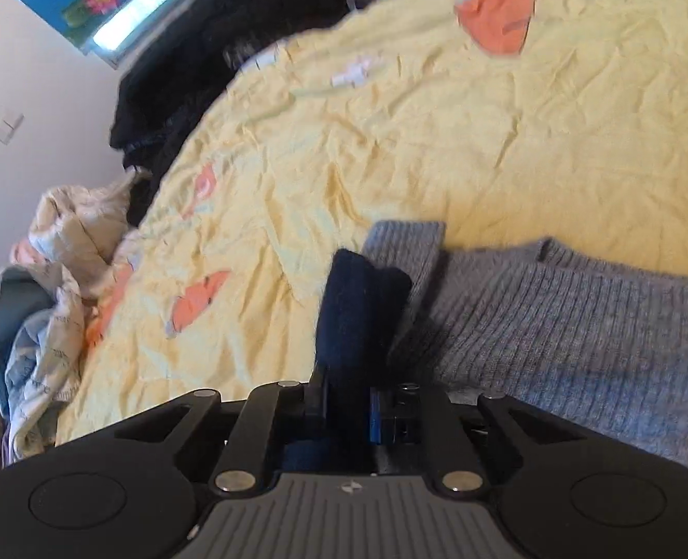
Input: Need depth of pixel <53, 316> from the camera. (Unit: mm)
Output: I'd say 522 millimetres.
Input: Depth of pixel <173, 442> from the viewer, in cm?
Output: 6.5 centimetres.
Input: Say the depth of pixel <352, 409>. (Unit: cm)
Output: Roughly 11.1 centimetres.
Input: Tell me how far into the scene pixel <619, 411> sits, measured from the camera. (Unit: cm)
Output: I'd say 10.0 centimetres.
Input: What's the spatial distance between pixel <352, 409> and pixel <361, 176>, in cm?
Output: Around 19.4 centimetres, point to point.
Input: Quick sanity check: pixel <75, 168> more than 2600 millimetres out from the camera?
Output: No
